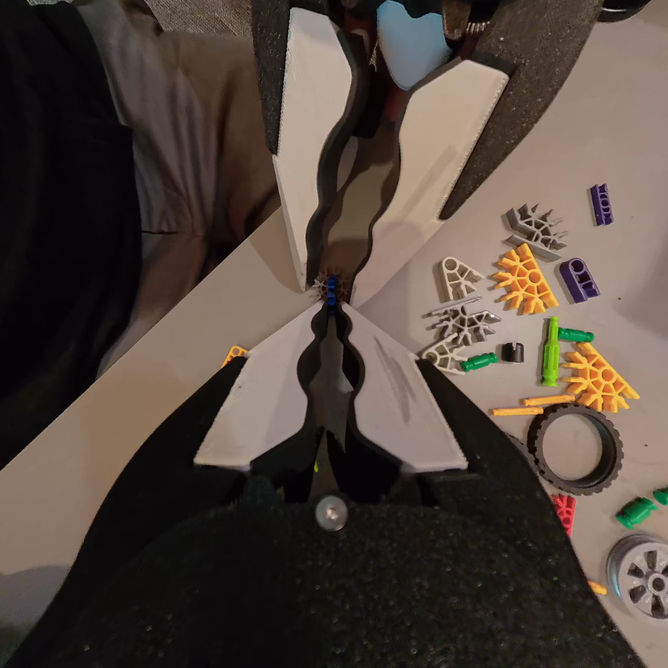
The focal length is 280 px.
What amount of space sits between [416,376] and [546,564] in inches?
1.91

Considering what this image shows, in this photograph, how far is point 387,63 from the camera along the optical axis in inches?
4.04

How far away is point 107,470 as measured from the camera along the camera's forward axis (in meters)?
0.150

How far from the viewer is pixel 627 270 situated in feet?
0.509

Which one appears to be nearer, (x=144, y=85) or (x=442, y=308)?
(x=442, y=308)

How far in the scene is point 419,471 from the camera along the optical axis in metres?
0.063

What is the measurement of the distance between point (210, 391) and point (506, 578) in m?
0.077

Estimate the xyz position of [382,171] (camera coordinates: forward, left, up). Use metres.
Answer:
(0.163, -0.028, 0.095)

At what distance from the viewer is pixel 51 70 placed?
0.192 m

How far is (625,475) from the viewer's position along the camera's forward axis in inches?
5.75

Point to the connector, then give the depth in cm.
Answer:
(320, 285), 15.7 cm

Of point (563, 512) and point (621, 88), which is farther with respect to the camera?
point (621, 88)

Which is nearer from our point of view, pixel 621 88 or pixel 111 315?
pixel 621 88

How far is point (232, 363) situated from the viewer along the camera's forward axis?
0.303ft

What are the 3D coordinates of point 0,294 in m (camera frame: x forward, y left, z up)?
(0.160, 0.191, 0.023)

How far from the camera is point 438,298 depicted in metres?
0.156

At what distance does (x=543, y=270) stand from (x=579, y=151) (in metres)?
0.074

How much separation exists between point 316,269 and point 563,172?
0.154m
